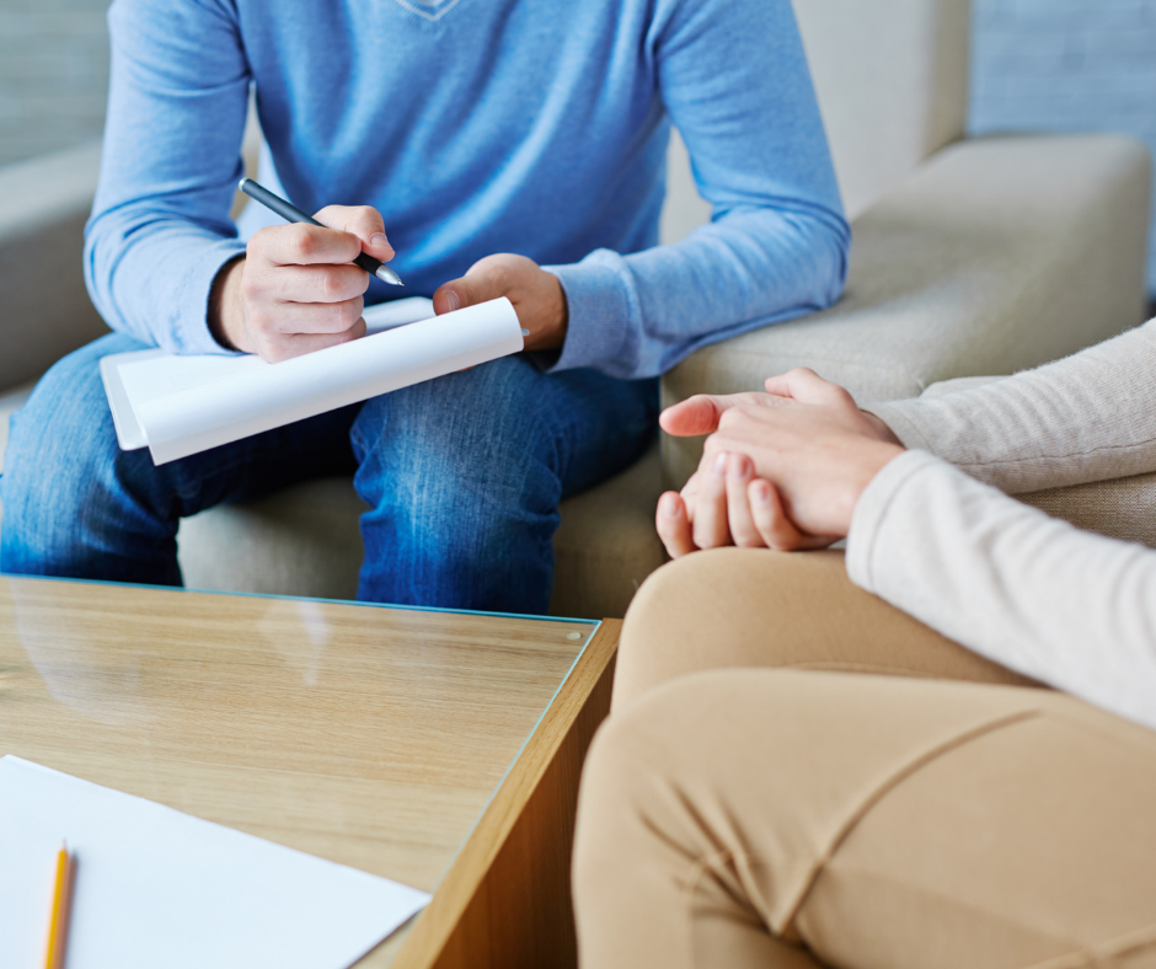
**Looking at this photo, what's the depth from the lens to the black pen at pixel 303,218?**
around 1.109 m

